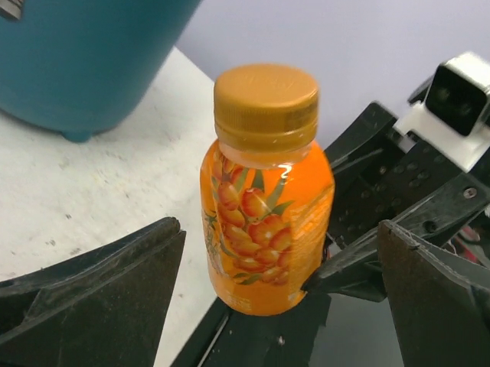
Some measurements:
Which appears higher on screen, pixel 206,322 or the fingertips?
The fingertips are higher in the image.

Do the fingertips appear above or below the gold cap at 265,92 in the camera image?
The fingertips appear below the gold cap at 265,92 in the camera image.

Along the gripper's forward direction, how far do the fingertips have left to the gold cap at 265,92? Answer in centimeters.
2 cm from the fingertips.

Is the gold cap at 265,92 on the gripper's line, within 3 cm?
nope

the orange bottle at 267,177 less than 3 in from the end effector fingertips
yep

